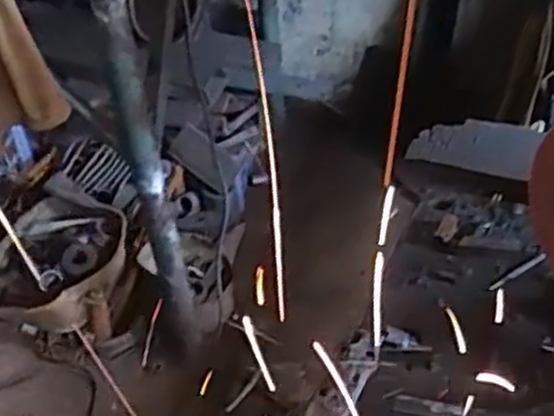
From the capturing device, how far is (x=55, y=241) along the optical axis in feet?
4.799

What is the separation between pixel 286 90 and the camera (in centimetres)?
180.5

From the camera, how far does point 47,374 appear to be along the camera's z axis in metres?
1.482

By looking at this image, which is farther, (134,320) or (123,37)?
(134,320)

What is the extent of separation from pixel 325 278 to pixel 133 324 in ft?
1.559

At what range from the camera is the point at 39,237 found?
4.846 ft

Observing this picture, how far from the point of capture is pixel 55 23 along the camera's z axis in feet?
6.675

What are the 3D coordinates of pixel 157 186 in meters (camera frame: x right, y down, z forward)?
(-0.183, -0.032, 1.202)

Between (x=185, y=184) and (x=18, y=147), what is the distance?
0.378 meters

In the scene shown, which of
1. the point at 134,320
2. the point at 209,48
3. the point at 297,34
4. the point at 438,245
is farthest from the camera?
the point at 297,34

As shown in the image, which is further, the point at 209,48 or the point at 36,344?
the point at 209,48

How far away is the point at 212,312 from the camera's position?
1451 millimetres

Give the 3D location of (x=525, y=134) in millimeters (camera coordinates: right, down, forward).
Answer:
(132, -39, 405)

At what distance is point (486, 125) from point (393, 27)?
1.702 metres

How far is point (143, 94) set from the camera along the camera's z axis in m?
1.113

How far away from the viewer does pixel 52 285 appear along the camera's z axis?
140.6cm

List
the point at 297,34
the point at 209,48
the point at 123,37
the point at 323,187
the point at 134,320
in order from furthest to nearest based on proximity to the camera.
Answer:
the point at 297,34, the point at 209,48, the point at 323,187, the point at 134,320, the point at 123,37

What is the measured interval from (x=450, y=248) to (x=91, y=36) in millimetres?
1646

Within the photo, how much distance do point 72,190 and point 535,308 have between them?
1227 millimetres

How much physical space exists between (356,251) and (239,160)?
346 millimetres

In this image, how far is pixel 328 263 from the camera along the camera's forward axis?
1.729m

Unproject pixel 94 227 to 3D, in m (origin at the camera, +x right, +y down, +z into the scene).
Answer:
(-0.341, 0.037, 1.475)

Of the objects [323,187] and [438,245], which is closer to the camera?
[438,245]
